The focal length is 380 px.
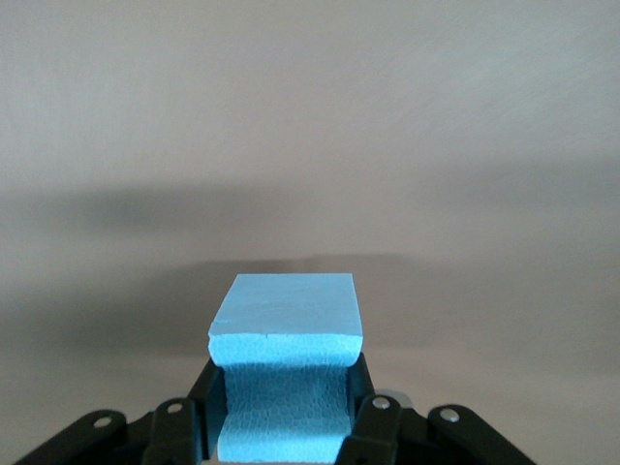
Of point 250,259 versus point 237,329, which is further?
point 250,259

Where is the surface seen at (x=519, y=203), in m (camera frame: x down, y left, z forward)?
(-0.020, -0.134, 0.241)

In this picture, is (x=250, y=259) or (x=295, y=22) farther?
(x=250, y=259)

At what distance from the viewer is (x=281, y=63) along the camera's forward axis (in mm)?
225

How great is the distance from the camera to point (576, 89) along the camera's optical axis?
22.3 centimetres

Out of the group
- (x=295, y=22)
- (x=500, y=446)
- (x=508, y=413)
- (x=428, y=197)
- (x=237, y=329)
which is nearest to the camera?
(x=500, y=446)

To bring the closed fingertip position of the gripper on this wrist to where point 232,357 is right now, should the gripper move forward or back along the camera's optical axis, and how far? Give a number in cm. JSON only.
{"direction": "back", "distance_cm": 2.3}

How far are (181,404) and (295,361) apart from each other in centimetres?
4.3

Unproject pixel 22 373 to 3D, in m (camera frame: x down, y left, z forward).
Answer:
(0.105, 0.219, 0.281)

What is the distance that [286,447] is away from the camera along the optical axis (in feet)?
0.47

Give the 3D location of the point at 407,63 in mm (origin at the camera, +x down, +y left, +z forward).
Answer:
(-102, -57, 223)

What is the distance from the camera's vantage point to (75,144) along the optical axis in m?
0.24

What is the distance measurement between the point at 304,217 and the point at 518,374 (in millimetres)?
195

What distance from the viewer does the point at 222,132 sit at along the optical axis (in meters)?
0.24

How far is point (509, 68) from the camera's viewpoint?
0.22 meters

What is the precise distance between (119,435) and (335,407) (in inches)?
2.95

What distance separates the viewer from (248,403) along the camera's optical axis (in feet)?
0.47

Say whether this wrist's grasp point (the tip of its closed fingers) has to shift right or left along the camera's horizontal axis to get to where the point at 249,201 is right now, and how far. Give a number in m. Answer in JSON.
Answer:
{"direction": "left", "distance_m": 0.030}

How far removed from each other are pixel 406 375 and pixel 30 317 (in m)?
0.28

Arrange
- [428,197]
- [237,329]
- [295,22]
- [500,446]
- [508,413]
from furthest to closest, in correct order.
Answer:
[508,413]
[428,197]
[295,22]
[237,329]
[500,446]

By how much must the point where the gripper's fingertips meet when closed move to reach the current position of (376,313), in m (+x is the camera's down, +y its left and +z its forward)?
(-0.004, -0.056, 0.099)

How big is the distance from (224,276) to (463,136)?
7.14 inches

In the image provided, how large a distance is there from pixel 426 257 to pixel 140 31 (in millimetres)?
228

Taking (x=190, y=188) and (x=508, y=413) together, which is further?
(x=508, y=413)

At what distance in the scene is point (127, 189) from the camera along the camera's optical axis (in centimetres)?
24.5

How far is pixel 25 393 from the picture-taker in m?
0.28

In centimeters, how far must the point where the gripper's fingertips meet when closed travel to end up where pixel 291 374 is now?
2.3
